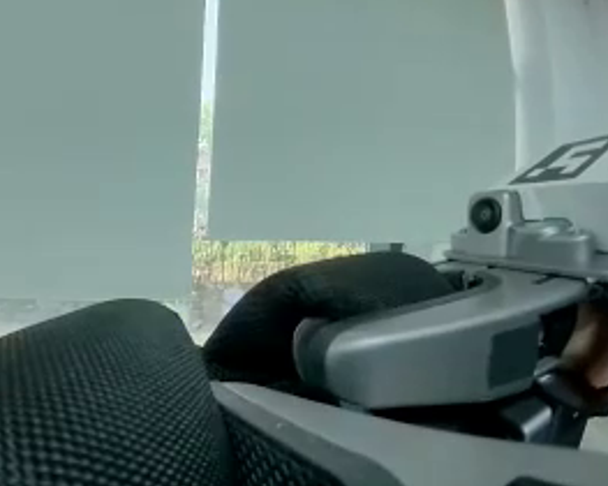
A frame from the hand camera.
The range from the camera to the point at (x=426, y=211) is 162 cm.
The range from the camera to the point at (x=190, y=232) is 104 cm.
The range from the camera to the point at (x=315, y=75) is 120 cm.
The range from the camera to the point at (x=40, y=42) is 69 cm.
